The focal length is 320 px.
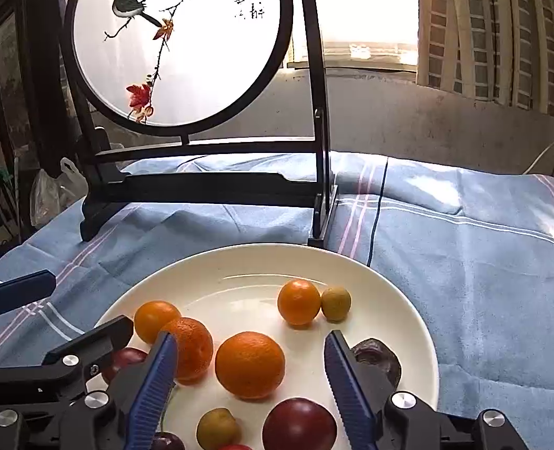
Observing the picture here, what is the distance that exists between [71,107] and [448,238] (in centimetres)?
120.3

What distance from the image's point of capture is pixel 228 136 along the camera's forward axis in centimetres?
114.1

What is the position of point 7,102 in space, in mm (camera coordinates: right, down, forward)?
(-1393, -703, 1176)

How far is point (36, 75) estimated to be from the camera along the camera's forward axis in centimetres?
103.6

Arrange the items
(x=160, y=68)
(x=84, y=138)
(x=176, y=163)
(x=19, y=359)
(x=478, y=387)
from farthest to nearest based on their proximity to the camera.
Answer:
(x=176, y=163)
(x=84, y=138)
(x=160, y=68)
(x=19, y=359)
(x=478, y=387)

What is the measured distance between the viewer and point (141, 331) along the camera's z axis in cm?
21.8

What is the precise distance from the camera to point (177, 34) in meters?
0.313

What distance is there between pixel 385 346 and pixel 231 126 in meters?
1.038

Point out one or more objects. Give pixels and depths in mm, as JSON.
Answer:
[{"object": "large orange", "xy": [250, 364], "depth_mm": 178}, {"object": "kumquat", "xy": [299, 302], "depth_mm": 239}, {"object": "white plate", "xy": [234, 282], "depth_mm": 293}]

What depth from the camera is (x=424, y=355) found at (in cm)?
18.5

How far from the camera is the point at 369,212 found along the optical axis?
40.6 centimetres

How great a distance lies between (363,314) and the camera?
0.246 meters

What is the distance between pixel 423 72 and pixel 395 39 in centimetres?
20.3

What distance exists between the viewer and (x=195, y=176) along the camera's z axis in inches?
16.02

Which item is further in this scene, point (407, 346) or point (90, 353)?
point (407, 346)

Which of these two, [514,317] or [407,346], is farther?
[514,317]

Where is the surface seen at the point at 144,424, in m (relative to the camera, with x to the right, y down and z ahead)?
(-0.037, 0.056, 0.073)

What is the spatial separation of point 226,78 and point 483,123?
2.798 feet
